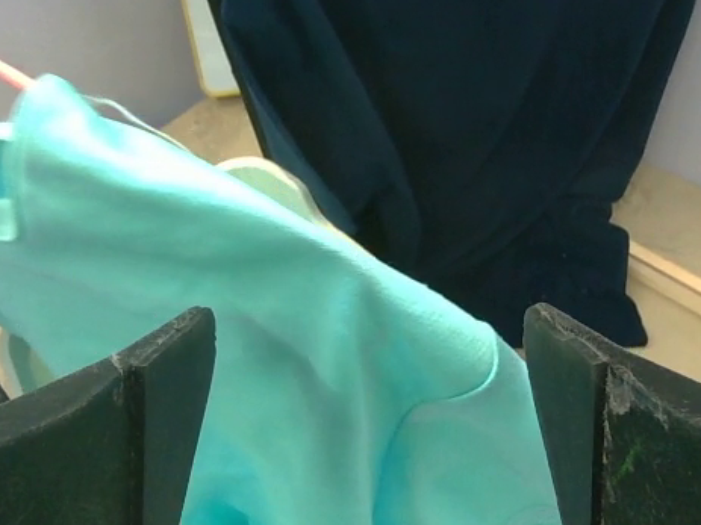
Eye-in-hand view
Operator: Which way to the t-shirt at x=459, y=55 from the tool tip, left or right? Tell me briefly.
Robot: Pretty sure it's right.
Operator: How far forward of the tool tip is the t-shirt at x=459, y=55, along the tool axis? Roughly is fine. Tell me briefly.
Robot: Around 0.33 metres forward.
